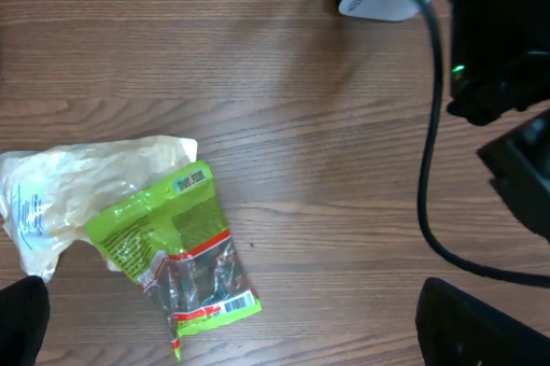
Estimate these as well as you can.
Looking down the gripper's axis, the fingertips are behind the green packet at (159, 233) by 229 mm.
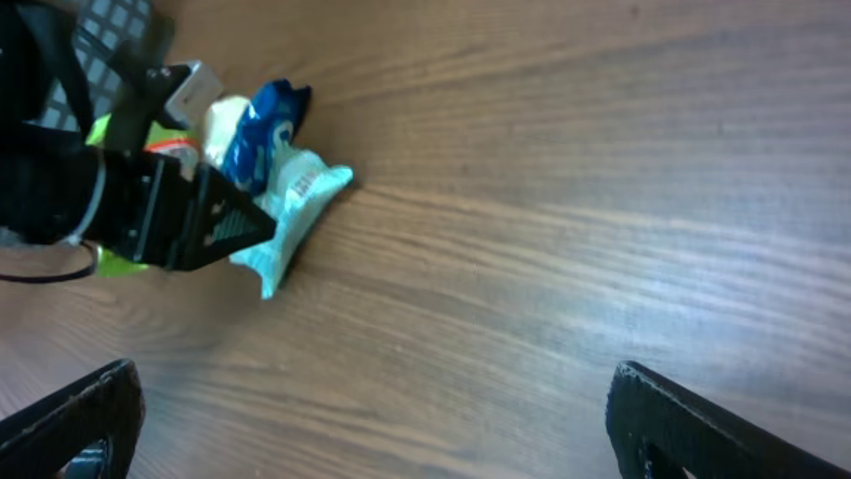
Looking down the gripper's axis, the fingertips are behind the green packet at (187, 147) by 376 mm.
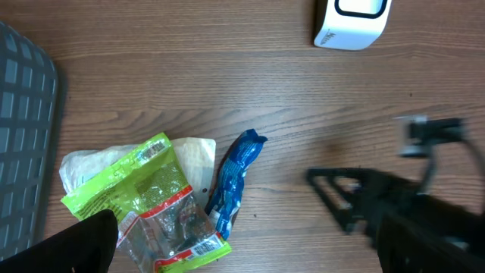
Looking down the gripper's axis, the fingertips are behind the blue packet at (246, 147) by 231 mm.
